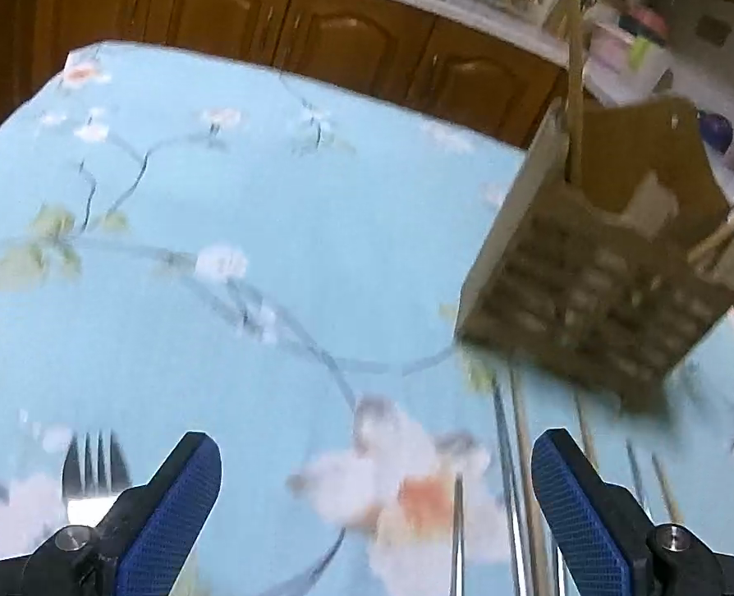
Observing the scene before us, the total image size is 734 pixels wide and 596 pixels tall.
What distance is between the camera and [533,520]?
226 mm

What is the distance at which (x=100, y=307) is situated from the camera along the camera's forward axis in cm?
23.4

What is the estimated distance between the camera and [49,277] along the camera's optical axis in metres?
0.23

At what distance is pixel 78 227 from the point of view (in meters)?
0.27

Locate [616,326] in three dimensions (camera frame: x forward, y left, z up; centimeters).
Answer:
(27.3, -14.6, -1.6)

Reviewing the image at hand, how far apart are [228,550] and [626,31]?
1.78 metres

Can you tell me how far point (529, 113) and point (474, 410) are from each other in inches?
47.12

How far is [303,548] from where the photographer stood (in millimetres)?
185

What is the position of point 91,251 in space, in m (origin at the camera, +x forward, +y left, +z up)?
(0.257, 0.156, 0.027)

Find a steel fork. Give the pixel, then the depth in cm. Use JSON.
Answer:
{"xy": [93, 470], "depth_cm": 17.5}

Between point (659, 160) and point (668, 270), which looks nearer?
point (668, 270)

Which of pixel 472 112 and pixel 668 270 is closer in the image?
pixel 668 270

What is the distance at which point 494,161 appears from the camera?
522 millimetres

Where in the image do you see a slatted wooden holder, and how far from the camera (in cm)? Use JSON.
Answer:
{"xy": [602, 291], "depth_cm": 26.1}

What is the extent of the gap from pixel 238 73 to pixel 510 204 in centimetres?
35.2

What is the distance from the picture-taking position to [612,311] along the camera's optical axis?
267 mm

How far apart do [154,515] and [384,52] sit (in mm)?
1257

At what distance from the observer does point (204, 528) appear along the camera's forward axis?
0.583 ft

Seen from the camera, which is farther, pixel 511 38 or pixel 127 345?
pixel 511 38
